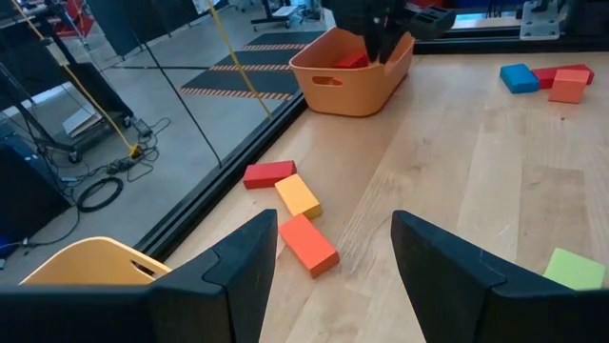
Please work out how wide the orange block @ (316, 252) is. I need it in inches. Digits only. 1.1
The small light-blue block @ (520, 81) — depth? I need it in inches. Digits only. 15.8
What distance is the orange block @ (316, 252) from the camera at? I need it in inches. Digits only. 10.5
